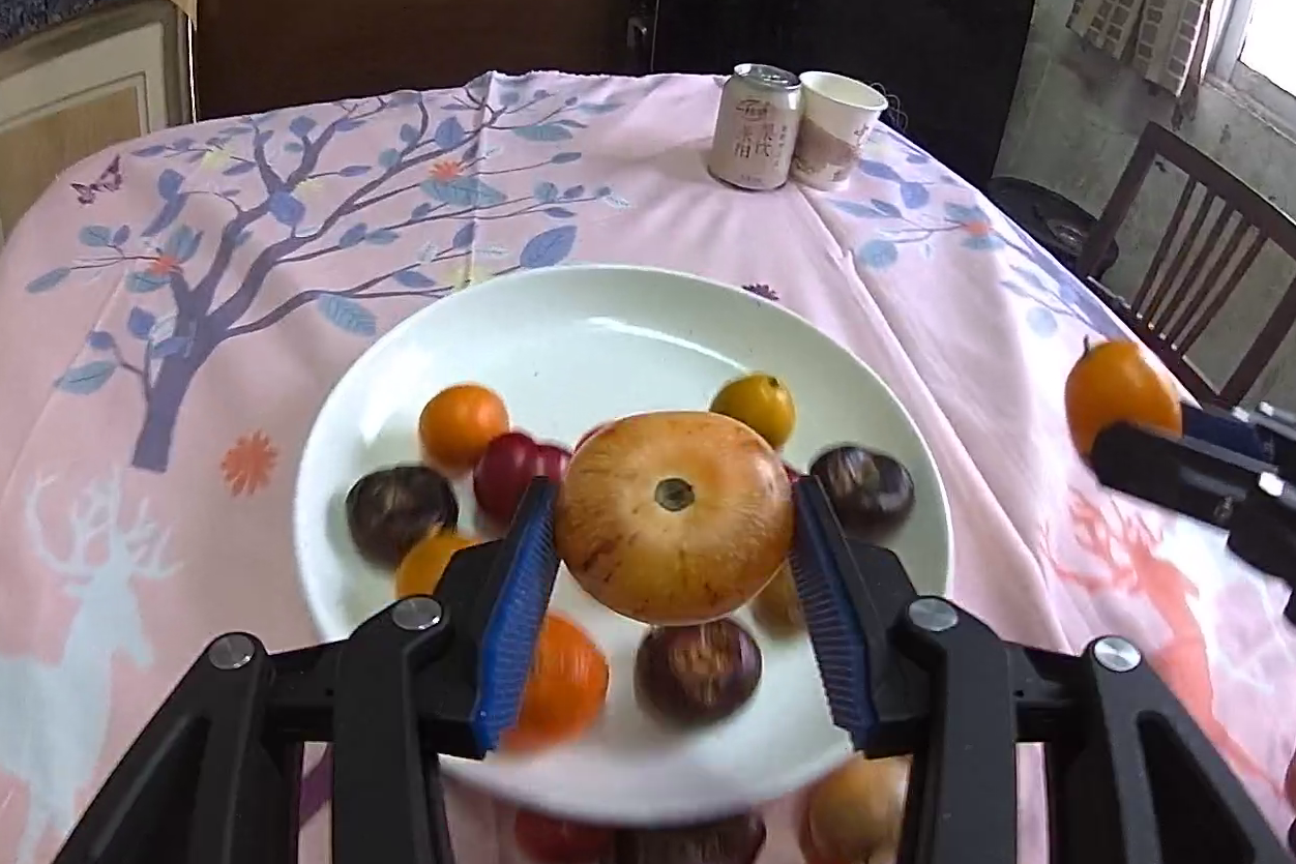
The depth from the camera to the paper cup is 17.9 inches.
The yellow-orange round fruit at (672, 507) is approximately 1.7 inches in width.
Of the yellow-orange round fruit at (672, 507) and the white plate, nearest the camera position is the yellow-orange round fruit.
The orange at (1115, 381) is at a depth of 5.4 inches.
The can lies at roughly 17.8 inches from the camera.
